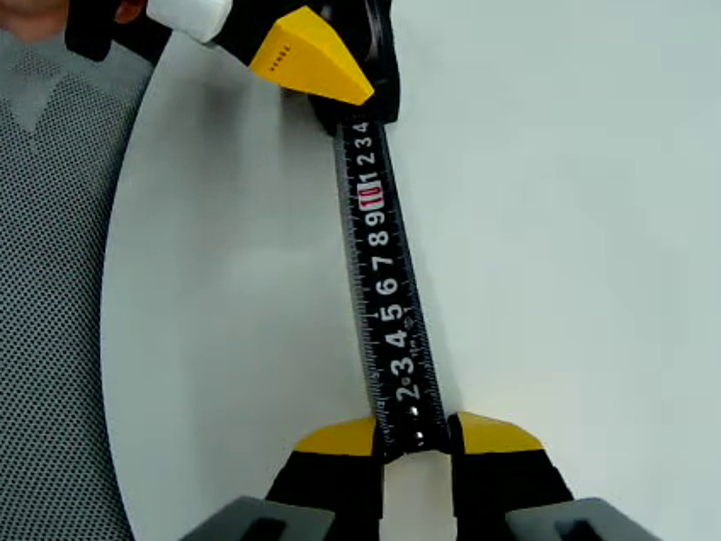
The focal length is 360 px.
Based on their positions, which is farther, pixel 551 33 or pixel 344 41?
pixel 551 33

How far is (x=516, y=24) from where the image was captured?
180mm

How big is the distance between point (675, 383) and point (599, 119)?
0.460 feet

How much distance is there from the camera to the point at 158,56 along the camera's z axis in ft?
0.886

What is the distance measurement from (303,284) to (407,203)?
2.28 inches

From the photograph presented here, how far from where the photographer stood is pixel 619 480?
0.328 feet

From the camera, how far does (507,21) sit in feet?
0.598

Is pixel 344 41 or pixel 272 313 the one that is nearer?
pixel 344 41

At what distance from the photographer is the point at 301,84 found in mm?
126

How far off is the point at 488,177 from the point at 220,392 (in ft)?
0.514

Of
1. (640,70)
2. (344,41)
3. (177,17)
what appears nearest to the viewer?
(177,17)

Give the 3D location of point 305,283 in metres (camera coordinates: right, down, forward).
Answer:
(-0.024, 0.006, 0.155)

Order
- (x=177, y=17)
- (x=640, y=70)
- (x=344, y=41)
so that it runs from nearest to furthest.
(x=177, y=17), (x=344, y=41), (x=640, y=70)

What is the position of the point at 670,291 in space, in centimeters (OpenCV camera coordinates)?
(13.6, 1.2, 11.6)

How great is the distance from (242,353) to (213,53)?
0.233 m

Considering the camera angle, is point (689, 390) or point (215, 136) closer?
point (689, 390)

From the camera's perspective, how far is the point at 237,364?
0.151 m

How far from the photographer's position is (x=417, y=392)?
117 millimetres

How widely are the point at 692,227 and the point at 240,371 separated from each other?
0.228 meters

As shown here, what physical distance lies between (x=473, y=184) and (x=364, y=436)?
4.51 inches

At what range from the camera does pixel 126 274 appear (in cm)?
18.3

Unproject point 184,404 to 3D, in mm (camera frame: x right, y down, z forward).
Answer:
(-87, 65, 152)

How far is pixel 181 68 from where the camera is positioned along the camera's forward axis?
0.239 m
